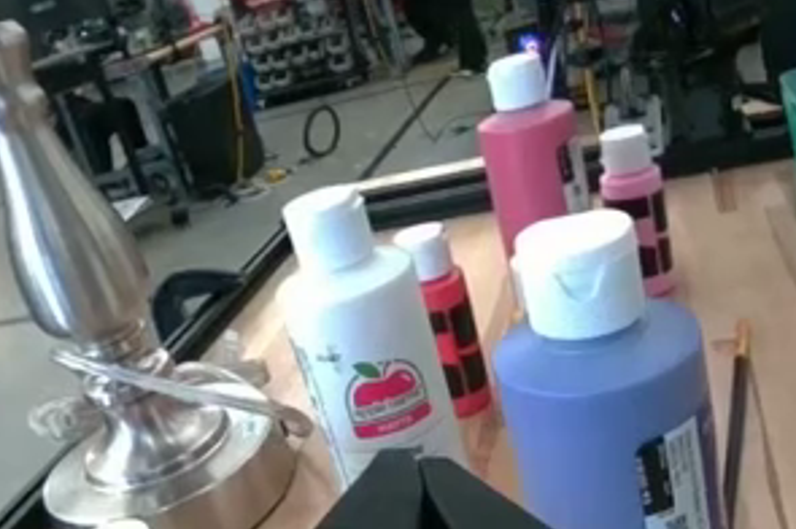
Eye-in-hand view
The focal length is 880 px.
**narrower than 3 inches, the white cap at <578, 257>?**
Yep

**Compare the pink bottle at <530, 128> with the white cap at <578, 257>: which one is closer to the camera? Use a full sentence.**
In this photo, of the pink bottle at <530, 128> and the white cap at <578, 257>, the one closer to the camera is the white cap.

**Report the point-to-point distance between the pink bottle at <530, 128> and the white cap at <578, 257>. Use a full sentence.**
The Euclidean distance from the pink bottle at <530, 128> to the white cap at <578, 257> measures 10.4 inches.

